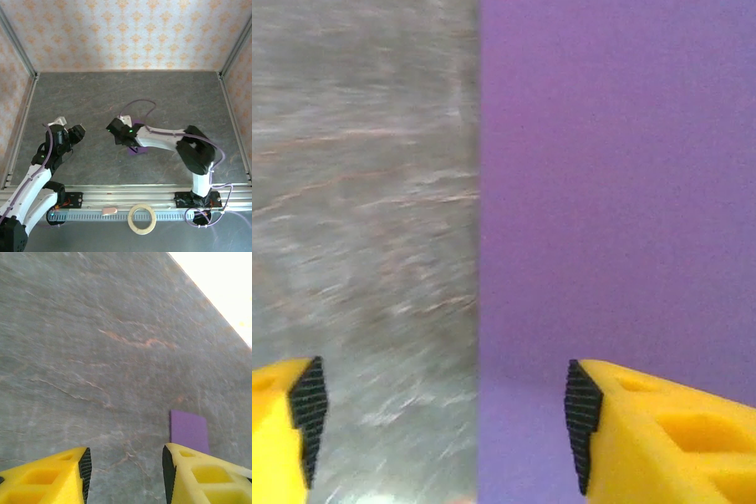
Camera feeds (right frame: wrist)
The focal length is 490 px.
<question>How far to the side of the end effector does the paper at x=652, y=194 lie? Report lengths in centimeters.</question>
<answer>The lateral move that lines the hand up with the paper at x=652, y=194 is 5.8 centimeters right.</answer>
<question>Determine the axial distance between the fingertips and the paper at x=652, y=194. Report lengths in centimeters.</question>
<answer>The remaining forward travel before the fingers are even with the paper at x=652, y=194 is 5.6 centimeters.</answer>
